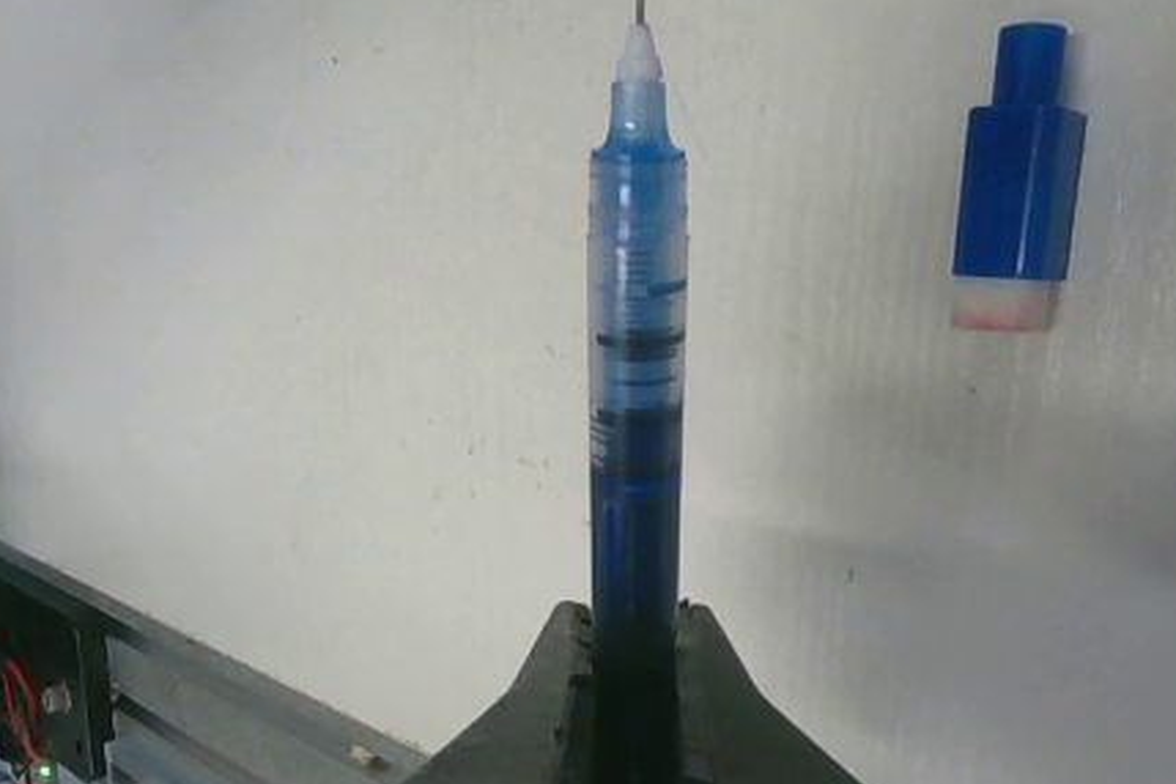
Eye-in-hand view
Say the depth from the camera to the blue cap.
The camera is 0.140 m from the blue cap.

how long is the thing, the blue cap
Estimated 0.033 m.

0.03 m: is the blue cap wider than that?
No

